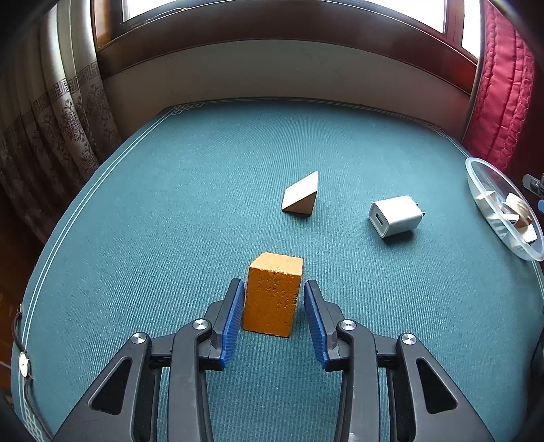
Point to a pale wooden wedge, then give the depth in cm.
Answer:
[301, 195], 17.3 cm

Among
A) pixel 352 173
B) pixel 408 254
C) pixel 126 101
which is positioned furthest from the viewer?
pixel 126 101

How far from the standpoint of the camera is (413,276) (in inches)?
5.52

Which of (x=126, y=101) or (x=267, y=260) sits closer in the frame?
(x=267, y=260)

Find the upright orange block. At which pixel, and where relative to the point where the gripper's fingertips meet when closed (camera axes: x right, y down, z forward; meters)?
[273, 294], offset (0.001, 0.002, -0.015)

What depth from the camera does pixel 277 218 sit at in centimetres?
18.0

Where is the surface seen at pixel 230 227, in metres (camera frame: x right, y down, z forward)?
(-0.035, -0.003, 0.175)

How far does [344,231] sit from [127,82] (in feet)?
2.150

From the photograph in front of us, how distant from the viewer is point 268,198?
197mm

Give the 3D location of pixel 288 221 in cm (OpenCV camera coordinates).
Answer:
(1.4, -0.7, 17.8)

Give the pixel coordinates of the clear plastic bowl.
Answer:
(476, 177)

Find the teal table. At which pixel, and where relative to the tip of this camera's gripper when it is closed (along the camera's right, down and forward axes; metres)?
(169, 203), offset (-0.105, -0.062, 0.065)

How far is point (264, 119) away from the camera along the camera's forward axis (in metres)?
0.332

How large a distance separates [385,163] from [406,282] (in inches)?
6.99

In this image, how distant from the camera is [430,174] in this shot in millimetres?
237

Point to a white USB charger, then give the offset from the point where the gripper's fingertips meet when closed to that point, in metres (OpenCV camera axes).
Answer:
[394,216], offset (0.102, -0.047, 0.023)

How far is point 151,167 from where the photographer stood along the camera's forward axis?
0.803 feet

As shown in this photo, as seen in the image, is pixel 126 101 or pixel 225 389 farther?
pixel 126 101

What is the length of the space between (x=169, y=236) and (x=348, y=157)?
0.752 feet

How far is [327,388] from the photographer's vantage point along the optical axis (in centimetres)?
9.5

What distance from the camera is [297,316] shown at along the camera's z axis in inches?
4.97

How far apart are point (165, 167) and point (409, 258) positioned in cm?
29.3
